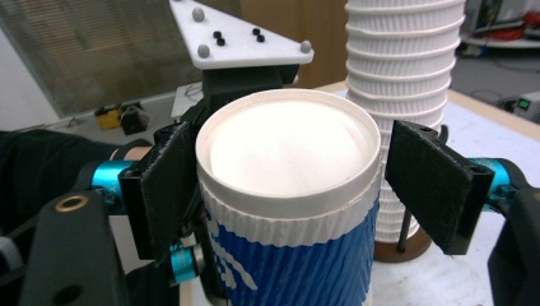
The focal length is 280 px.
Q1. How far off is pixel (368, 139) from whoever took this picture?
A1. 9.5 cm

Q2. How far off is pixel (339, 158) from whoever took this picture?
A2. 9.1 cm

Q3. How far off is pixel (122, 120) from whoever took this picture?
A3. 195.2 cm

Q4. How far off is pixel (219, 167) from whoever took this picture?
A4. 8.8 cm

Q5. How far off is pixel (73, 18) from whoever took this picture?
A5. 205.6 cm

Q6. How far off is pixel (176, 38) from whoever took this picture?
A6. 236.7 cm

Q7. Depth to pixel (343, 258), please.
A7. 8.4 cm

